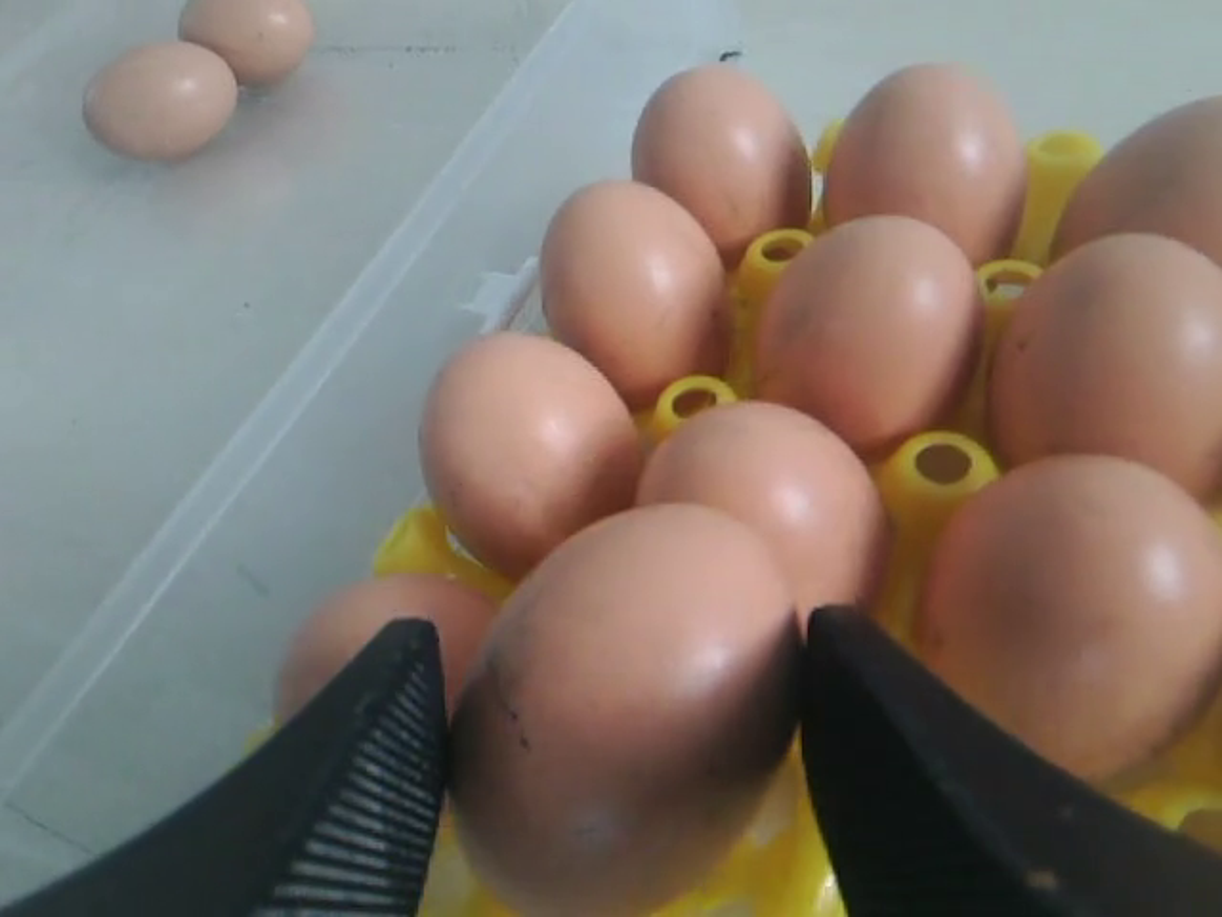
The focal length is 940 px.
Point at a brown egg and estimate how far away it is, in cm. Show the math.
Position in the image: (611, 767)
Opposite edges: (457, 710), (795, 710)
Span in the image = 795 - 457 = 338 px
Real span ≈ 4.0 cm
Distance = focal length * real span / span in the image = 940 * 4.0 / 338 = 11.1 cm
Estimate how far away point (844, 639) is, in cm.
10.5
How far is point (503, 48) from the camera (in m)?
0.39
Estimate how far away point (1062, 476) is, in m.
0.14
